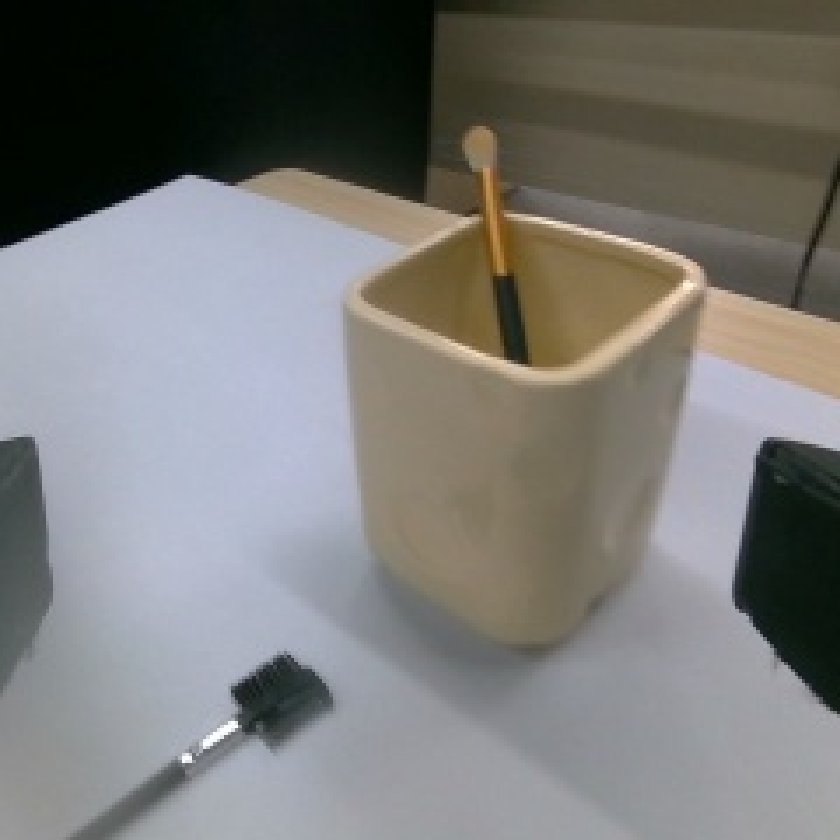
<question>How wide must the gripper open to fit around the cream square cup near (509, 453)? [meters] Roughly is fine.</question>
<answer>0.10 meters</answer>
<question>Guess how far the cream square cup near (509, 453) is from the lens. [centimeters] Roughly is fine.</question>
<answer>19 centimeters</answer>
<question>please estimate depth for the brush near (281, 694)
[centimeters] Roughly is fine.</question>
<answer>24 centimeters</answer>
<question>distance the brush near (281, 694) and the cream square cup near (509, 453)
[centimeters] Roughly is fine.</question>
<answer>11 centimeters</answer>
